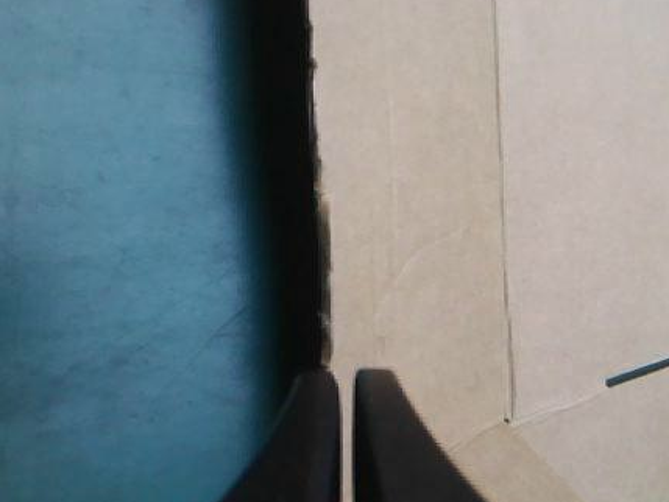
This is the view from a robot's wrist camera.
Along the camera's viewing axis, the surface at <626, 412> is 0.340 meters out.
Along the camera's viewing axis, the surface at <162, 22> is 0.208 meters out.
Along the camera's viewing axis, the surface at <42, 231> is 0.191 meters out.
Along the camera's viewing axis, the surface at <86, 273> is 0.198 meters out.
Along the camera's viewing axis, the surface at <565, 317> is 0.314 meters out.
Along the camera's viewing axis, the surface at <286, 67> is 0.231 meters out.
